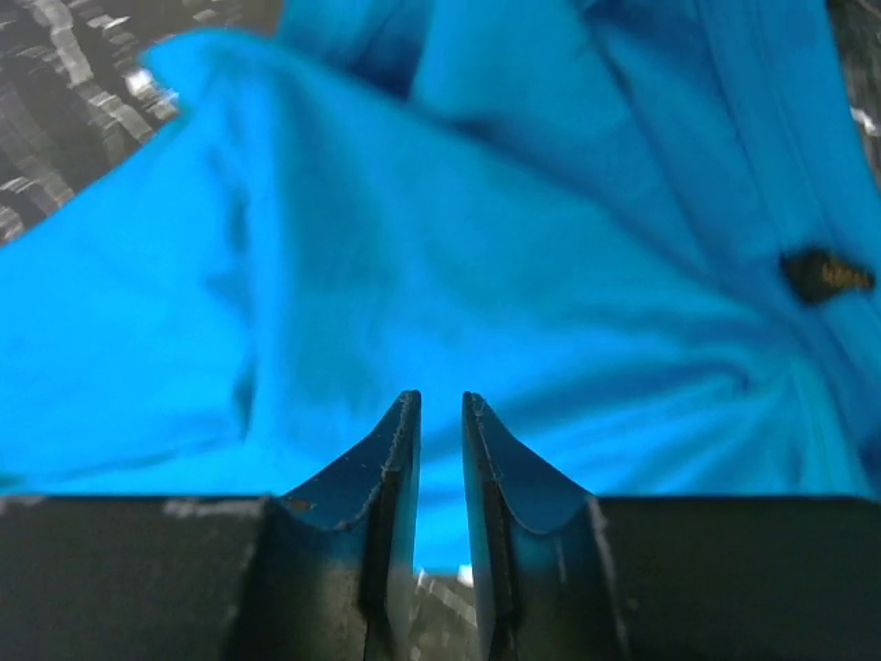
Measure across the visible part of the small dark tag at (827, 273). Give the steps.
Physical size ≈ 1.3 cm
Opposite edges: (820, 246), (834, 295)
Size in pixels = √((834 - 820)² + (295 - 246)²) = 51 px
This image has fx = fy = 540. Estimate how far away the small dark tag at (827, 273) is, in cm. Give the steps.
Depth = focal length · physical size / size in pixels = 540 · 1.3 / 51 = 13.8 cm
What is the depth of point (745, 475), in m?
0.168
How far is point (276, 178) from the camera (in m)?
0.171
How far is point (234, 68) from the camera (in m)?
0.164
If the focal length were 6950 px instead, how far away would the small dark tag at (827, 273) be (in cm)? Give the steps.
Depth = focal length · physical size / size in pixels = 6950 · 1.3 / 51 = 177.2 cm
